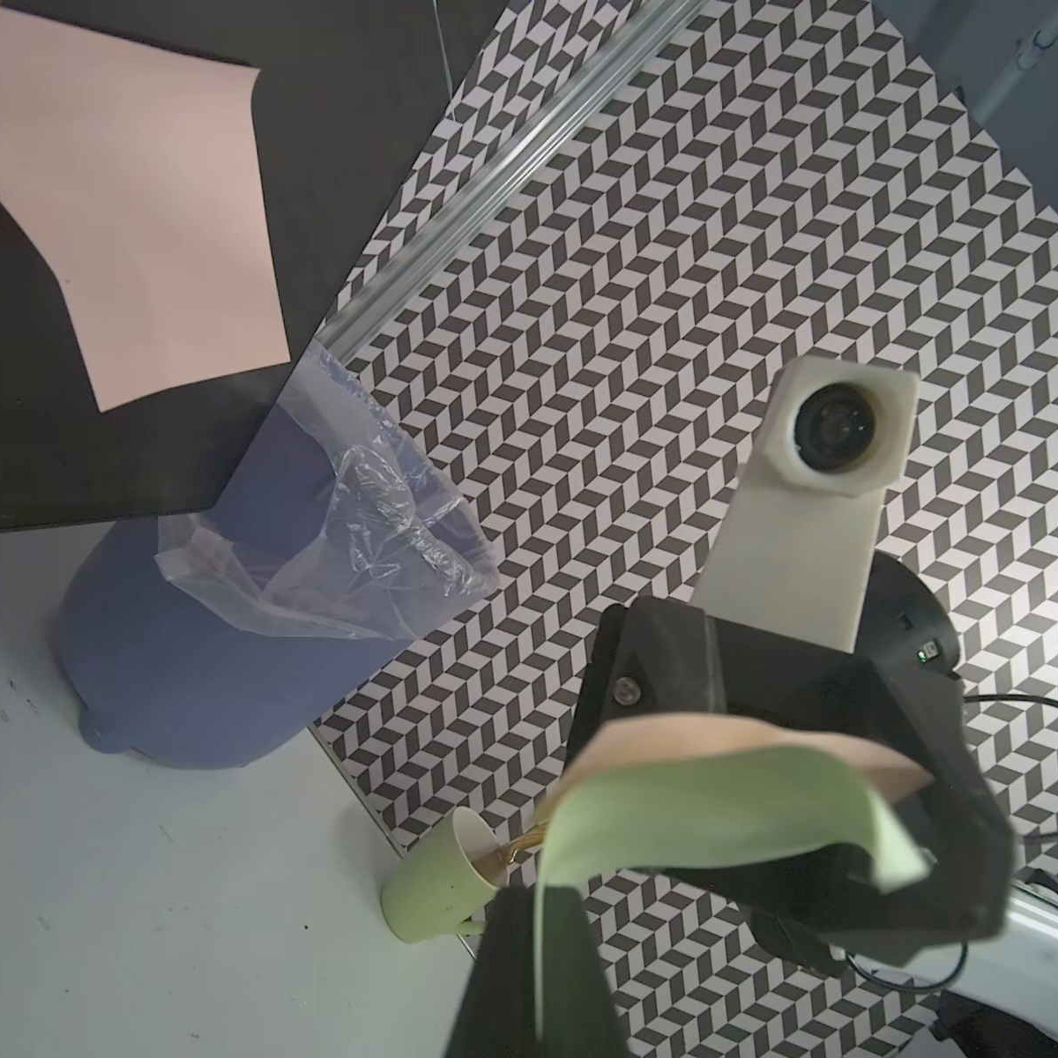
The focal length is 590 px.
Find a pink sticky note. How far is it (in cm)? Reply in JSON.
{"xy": [110, 130], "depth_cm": 13.9}
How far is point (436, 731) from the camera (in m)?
0.725
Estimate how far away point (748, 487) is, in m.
0.175
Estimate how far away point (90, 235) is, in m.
0.144
